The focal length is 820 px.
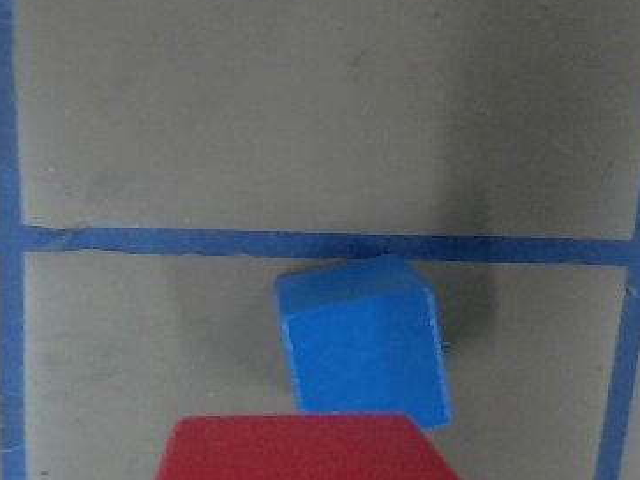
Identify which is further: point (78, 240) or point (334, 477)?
point (78, 240)

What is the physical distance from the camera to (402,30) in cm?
29.7

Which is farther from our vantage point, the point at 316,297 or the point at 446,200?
the point at 446,200

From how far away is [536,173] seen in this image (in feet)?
1.025

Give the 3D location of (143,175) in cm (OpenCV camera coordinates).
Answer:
(-6.4, -2.3, 29.5)

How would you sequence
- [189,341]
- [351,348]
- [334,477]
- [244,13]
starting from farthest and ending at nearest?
[189,341], [244,13], [351,348], [334,477]

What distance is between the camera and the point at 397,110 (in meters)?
0.302

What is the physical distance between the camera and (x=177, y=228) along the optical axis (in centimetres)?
30.0

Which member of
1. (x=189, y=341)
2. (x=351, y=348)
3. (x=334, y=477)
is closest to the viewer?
(x=334, y=477)

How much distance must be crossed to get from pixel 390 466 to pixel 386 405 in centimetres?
13.4

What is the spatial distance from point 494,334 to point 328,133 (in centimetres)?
10.1

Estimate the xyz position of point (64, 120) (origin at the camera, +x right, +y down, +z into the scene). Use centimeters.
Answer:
(-9.1, -4.3, 28.8)

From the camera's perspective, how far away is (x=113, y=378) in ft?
1.011

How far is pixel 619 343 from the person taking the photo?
1.082ft

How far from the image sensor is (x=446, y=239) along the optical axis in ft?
1.026

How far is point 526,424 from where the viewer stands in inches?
13.07

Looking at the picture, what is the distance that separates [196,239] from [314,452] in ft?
0.552

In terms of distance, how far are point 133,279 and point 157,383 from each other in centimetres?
4.2

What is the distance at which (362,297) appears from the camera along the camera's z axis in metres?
0.265

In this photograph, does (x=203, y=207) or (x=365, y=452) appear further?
(x=203, y=207)

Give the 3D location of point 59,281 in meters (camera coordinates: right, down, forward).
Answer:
(-0.097, 0.015, 0.298)

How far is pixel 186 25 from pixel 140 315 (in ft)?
0.350

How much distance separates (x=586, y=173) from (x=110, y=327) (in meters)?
0.186
